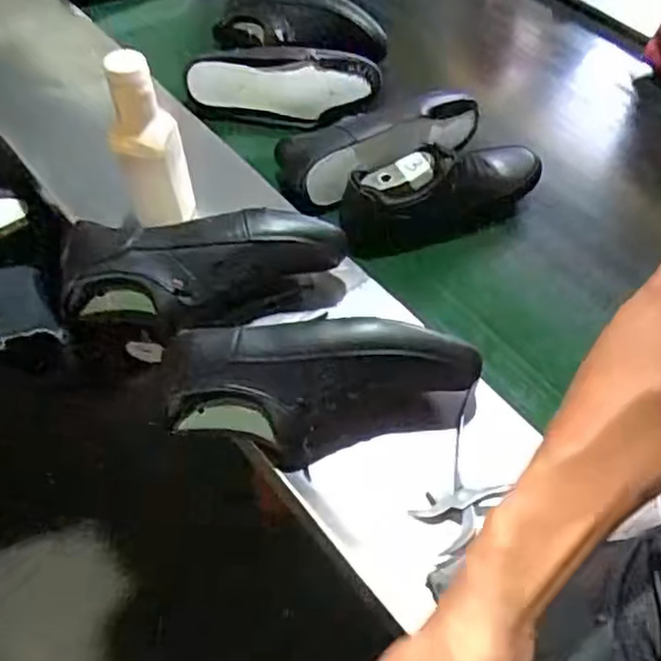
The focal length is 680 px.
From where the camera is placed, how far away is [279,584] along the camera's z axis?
131.3 centimetres

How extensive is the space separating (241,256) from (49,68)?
0.841 meters

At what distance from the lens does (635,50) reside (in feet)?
3.601

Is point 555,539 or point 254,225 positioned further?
point 254,225

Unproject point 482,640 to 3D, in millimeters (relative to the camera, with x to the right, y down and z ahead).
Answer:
(71, 143, 310)

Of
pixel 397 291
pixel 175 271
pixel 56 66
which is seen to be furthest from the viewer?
pixel 56 66

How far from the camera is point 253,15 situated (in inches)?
42.34

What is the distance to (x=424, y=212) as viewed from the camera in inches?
32.47

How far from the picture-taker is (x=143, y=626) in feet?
4.115

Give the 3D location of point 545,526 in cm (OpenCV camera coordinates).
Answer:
(10.8, 9.8, 33.1)

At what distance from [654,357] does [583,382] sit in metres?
0.041

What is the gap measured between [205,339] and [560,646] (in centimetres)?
38.3

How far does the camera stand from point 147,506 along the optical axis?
4.174ft

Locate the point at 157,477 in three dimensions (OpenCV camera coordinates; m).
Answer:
(-0.295, 0.257, 1.255)

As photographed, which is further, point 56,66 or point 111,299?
point 56,66

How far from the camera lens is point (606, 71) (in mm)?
1223

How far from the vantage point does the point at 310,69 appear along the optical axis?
37.83 inches

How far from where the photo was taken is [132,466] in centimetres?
123.1

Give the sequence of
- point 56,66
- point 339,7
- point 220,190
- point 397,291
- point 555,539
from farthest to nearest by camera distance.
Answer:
point 56,66 → point 339,7 → point 220,190 → point 397,291 → point 555,539

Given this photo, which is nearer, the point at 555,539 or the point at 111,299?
the point at 555,539

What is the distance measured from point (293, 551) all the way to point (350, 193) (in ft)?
2.597

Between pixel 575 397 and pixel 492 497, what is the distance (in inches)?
10.17

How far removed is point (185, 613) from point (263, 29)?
1.010m
